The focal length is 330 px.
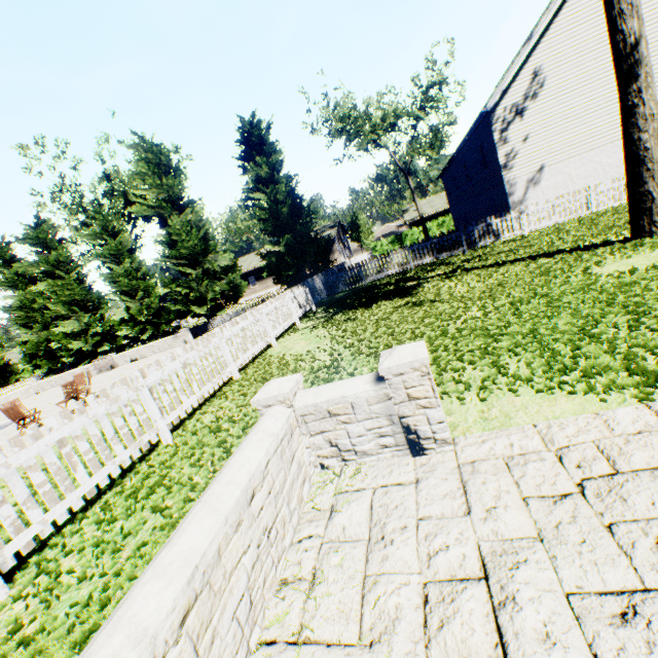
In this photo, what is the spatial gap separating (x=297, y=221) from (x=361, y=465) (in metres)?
21.3

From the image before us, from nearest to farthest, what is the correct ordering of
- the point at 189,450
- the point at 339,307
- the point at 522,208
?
the point at 189,450, the point at 339,307, the point at 522,208

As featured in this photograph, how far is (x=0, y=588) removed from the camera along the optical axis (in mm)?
3377

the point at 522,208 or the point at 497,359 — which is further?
the point at 522,208

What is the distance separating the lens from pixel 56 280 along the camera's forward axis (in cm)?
2323

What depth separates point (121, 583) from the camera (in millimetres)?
2949

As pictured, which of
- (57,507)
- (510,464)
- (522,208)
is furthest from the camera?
(522,208)

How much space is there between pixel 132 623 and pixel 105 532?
3.18 m

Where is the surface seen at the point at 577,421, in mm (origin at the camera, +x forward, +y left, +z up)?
(2863, -2161, -801)

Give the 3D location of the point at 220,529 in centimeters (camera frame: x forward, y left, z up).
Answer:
(198, 65, -121)

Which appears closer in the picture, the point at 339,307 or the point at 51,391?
the point at 339,307

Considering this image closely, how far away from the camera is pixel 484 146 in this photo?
17.4 m

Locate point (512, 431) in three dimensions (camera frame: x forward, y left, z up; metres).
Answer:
(3.02, -1.69, -0.94)

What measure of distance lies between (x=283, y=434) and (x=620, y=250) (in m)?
8.75

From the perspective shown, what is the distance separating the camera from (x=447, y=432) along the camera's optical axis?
3.01 meters

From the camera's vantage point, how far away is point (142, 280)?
82.2ft

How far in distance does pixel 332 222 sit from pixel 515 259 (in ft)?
122

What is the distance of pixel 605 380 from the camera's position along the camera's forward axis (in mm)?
3238

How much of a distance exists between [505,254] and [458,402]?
33.5ft

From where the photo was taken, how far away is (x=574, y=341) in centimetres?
420

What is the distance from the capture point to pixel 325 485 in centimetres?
319

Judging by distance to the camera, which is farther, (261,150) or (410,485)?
(261,150)

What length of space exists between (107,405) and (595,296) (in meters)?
7.86
